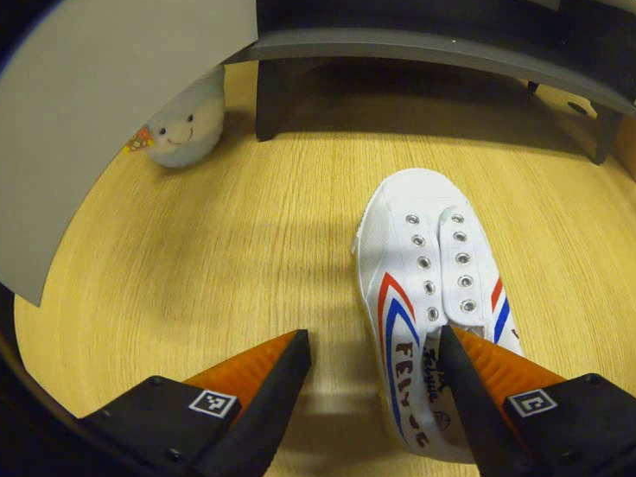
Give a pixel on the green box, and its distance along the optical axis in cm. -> not in this picture
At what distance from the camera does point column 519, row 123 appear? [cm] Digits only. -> 29.4
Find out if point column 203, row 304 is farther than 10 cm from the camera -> yes
